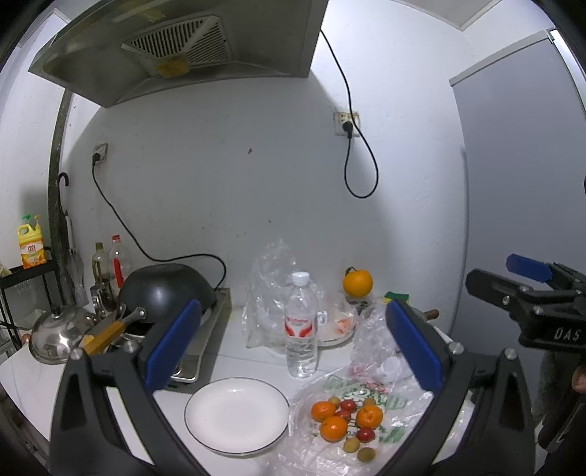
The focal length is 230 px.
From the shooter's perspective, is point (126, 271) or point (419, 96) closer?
point (126, 271)

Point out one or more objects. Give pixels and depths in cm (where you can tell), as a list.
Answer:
- water bottle [301,326]
- empty white plate [236,415]: 28.8 cm
- large orange [357,283]: 65.0 cm
- black wok [165,293]: 47.0 cm
- spread plastic bag [385,399]: 30.9 cm
- steel lid [59,333]

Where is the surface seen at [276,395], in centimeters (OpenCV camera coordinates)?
(-2.7, 28.2, 32.5)

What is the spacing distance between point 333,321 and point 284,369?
6.67 inches

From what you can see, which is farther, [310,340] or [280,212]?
[280,212]

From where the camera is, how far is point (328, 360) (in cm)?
46.1

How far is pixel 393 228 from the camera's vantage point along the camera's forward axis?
2.471 ft

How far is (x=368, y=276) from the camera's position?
66.2cm

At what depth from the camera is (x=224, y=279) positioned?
29.24 inches

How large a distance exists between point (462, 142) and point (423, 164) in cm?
29.7

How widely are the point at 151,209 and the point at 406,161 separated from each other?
954mm

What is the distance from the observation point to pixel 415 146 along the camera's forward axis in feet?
2.36

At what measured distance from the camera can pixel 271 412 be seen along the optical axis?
0.30 metres

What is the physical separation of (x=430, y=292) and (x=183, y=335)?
97.1 cm

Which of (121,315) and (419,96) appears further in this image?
(419,96)

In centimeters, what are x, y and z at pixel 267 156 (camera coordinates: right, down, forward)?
(-7.6, -26.1, 69.8)

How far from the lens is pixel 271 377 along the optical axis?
0.41 m

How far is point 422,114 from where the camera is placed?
70.2cm
